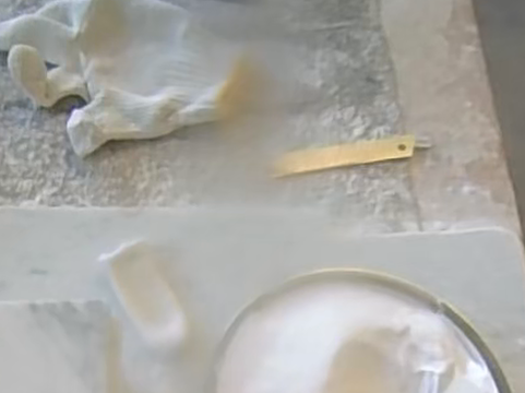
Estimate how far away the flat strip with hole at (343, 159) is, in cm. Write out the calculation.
Opposite edges: (272, 166), (430, 143)
Real size: about 10.4 cm
Size in the image = sqrt((430 - 272)^2 + (166 - 143)^2) = 160 px
Focal length: about 760 px
Distance = focal length * real size / size in the image = 760 * 10.4 / 160 = 49.4 cm
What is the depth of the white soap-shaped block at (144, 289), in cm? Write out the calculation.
Opposite edges: (120, 245), (173, 349)
Real size: about 6.7 cm
Size in the image = sqrt((173 - 120)^2 + (349 - 245)^2) = 117 px
Distance = focal length * real size / size in the image = 760 * 6.7 / 117 = 43.5 cm
